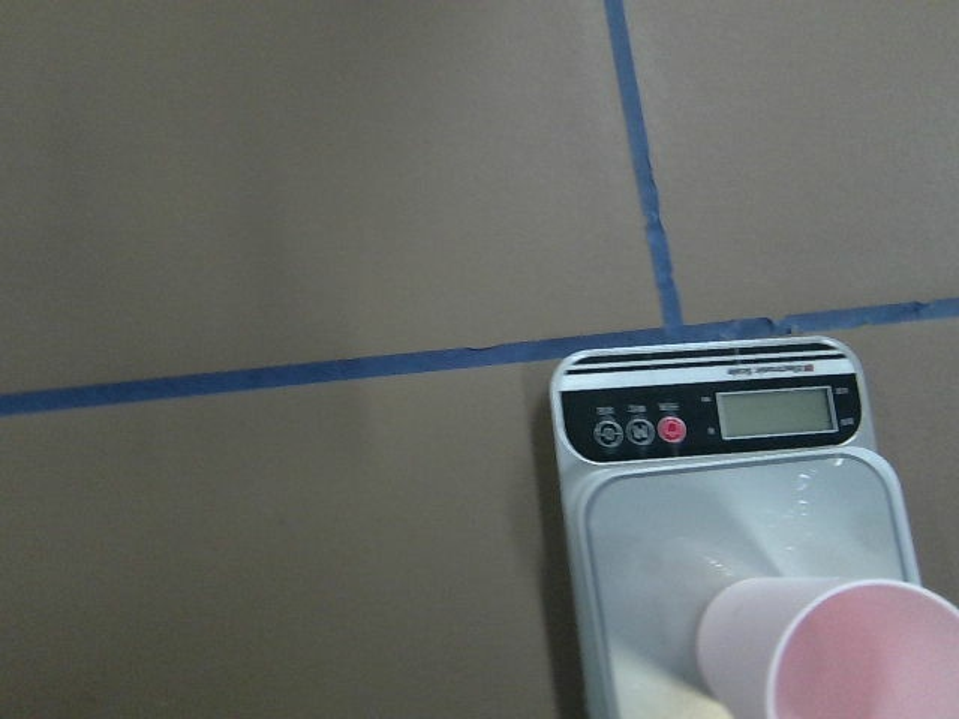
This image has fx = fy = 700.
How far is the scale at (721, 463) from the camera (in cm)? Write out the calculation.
True size ≈ 14.8 cm
Opposite edges: (569, 545), (902, 504)
Size in the image = sqrt((902 - 569)^2 + (545 - 504)^2) = 336 px
Depth = focal length * true size / size in the image = 700 * 14.8 / 336 = 30.8 cm
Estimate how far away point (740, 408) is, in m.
0.323
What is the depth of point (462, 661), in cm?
31.9
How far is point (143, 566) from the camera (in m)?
0.315
